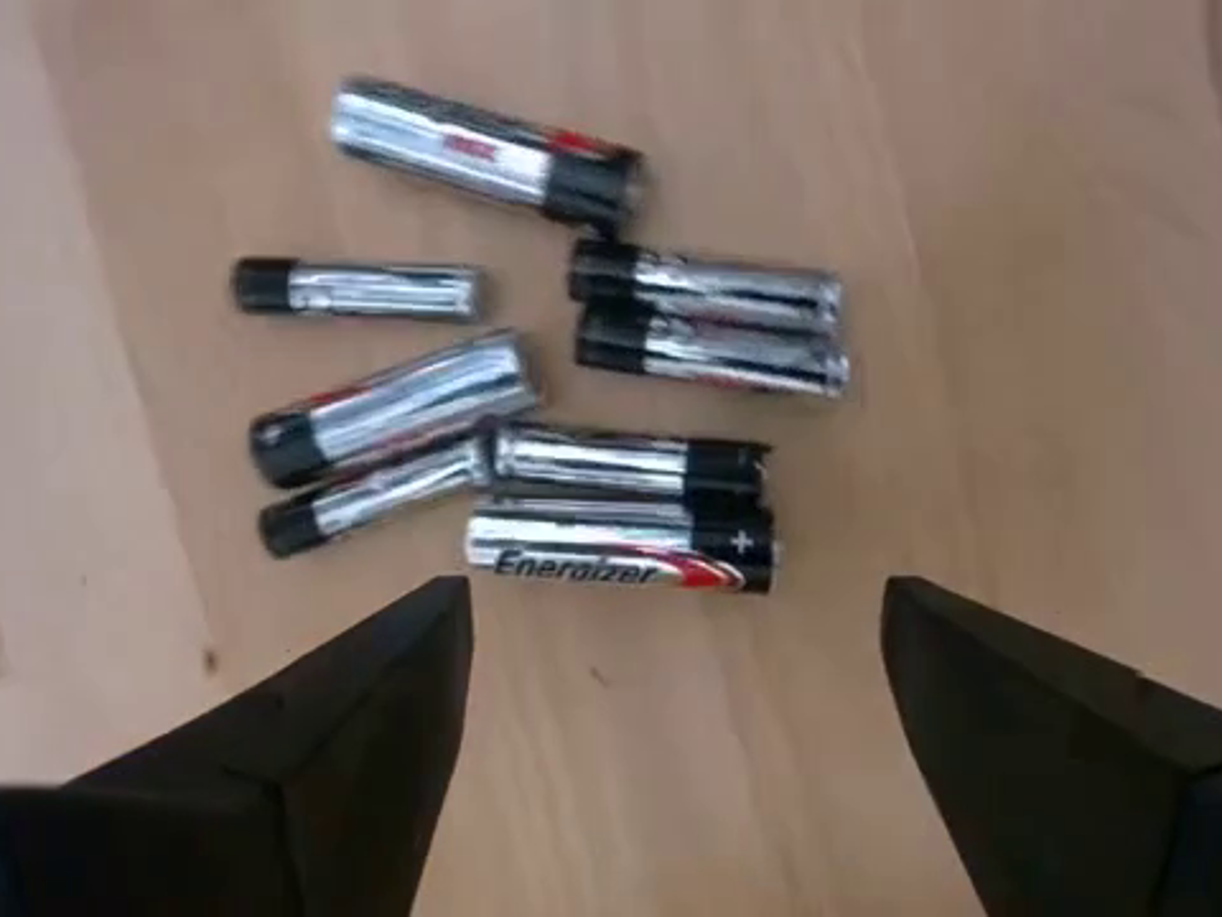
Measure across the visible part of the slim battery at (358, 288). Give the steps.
True span ~ 4.3 cm
Edges: (232, 284), (479, 293)
Apparent span = sqrt((479 - 232)**2 + (293 - 284)**2) = 247 px
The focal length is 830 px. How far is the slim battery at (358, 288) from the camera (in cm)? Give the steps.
Distance from the camera = focal length * true span / apparent span = 830 * 4.3 / 247 = 14.4 cm
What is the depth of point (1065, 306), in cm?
12.5
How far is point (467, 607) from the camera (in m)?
0.097
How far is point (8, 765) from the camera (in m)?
0.164
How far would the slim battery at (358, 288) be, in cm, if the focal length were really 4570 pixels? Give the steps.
Distance from the camera = focal length * true span / apparent span = 4570 * 4.3 / 247 = 79.6 cm
